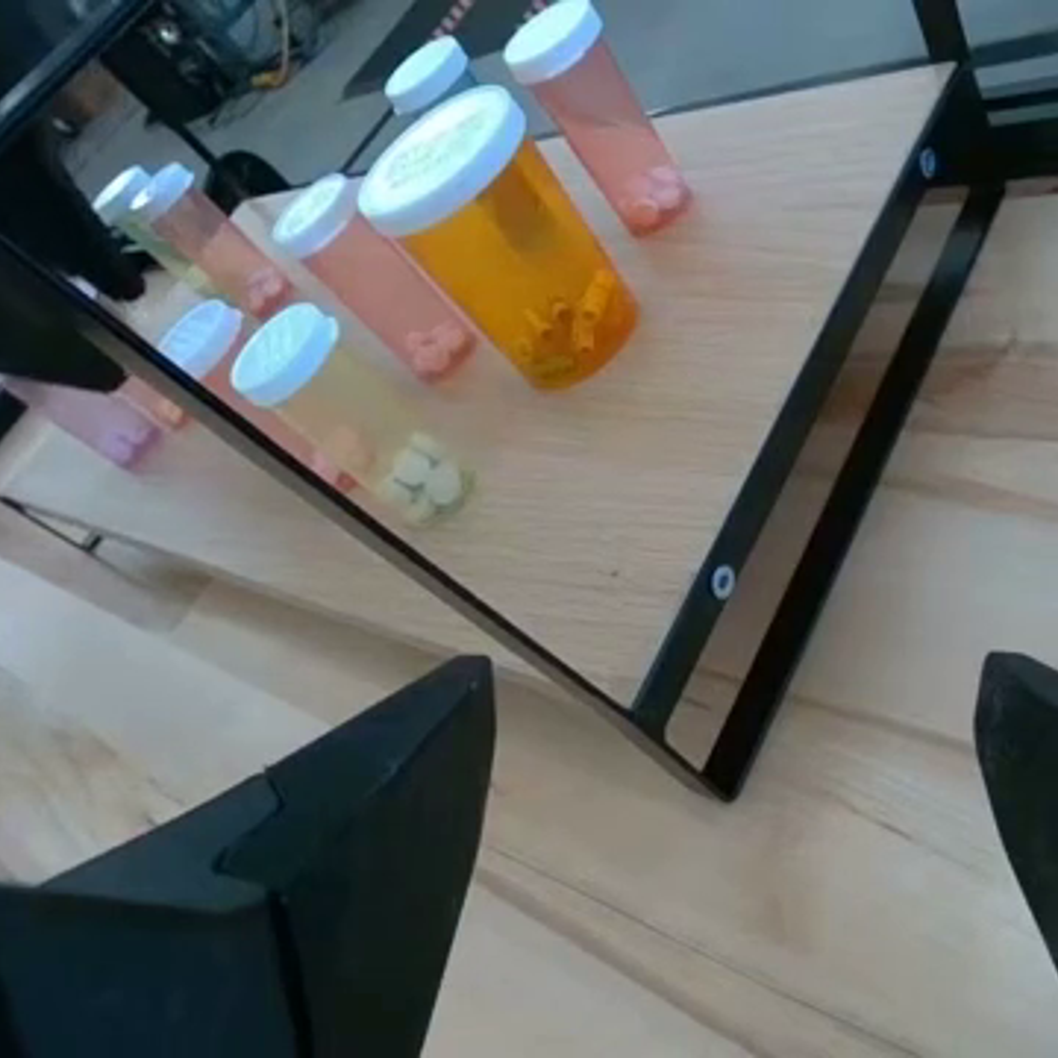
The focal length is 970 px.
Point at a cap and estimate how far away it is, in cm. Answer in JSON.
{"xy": [448, 157], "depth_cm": 19.7}
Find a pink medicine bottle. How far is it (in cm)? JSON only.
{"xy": [330, 239], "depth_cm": 23.6}
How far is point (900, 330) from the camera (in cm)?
26.1
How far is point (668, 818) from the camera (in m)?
0.226
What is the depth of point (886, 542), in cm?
23.6
